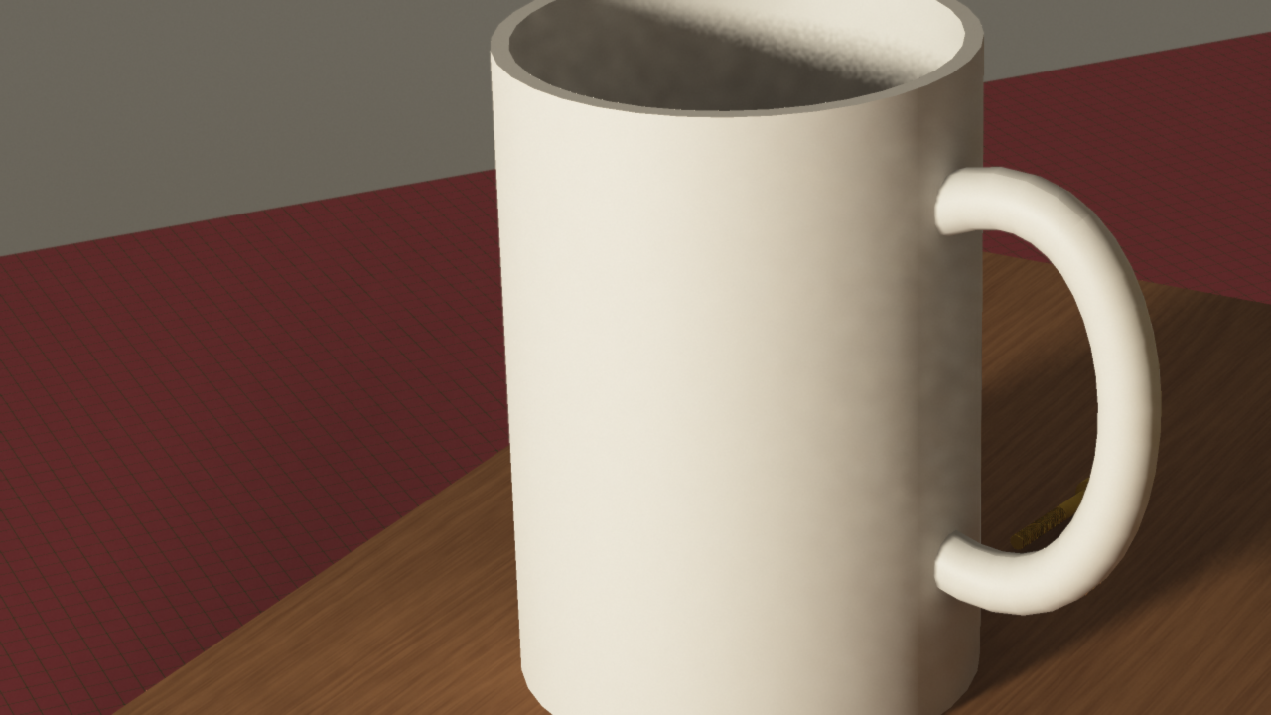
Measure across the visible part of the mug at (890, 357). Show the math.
Actual span: about 10.7 cm
Opposite edges: (505, 357), (1157, 357)
Span in pixels = 1157 - 505 = 652 px
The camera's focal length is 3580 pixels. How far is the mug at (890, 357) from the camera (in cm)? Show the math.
Distance from the camera = focal length * actual span / span in pixels = 3580 * 10.7 / 652 = 58.8 cm
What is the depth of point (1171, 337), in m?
0.74
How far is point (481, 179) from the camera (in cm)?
554.3
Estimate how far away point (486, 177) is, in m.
5.55
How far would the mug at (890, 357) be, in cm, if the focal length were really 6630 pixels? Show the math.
Distance from the camera = focal length * actual span / span in pixels = 6630 * 10.7 / 652 = 108.8 cm
